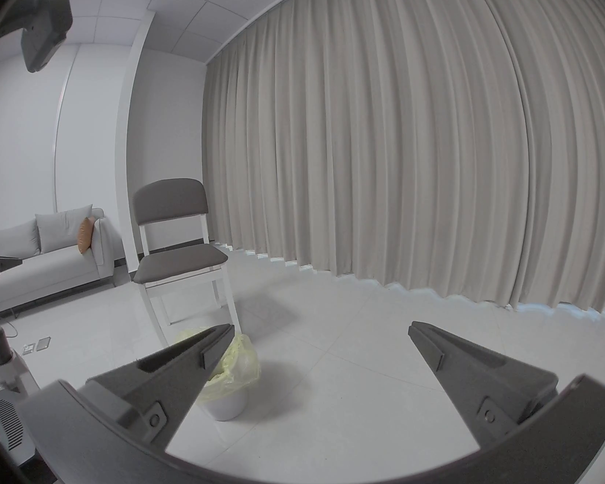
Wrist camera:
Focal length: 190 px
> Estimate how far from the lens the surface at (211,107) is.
Roughly 221.9 cm
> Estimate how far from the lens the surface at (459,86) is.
Roughly 64.1 cm
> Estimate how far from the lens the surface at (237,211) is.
Roughly 222.9 cm
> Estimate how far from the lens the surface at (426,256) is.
Roughly 106.7 cm
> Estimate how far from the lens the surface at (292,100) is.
Roughly 136.7 cm
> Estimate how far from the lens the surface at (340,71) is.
Roughly 110.1 cm
